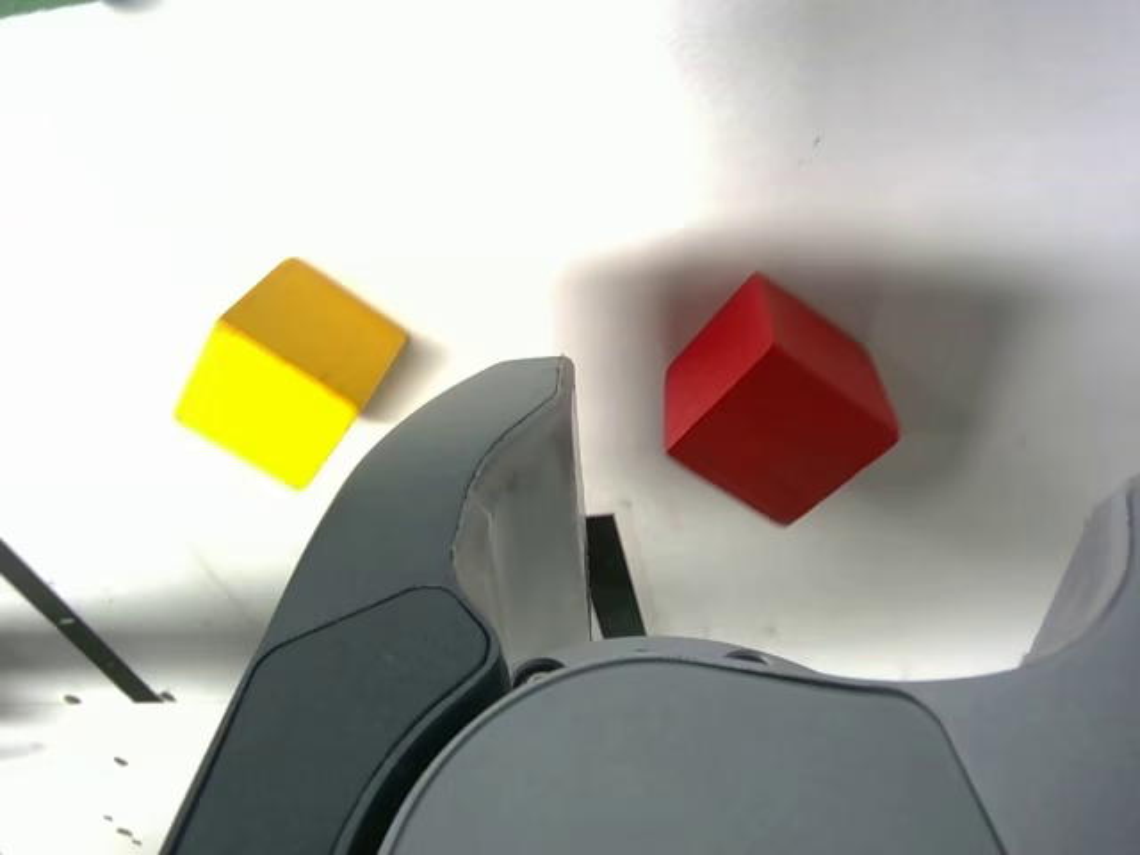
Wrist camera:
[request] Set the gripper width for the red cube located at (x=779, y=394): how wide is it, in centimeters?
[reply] To grasp the red cube located at (x=779, y=394), the gripper must open about 5.5cm.
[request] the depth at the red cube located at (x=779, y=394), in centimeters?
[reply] In camera coordinates, the red cube located at (x=779, y=394) has a depth of 15.7cm.
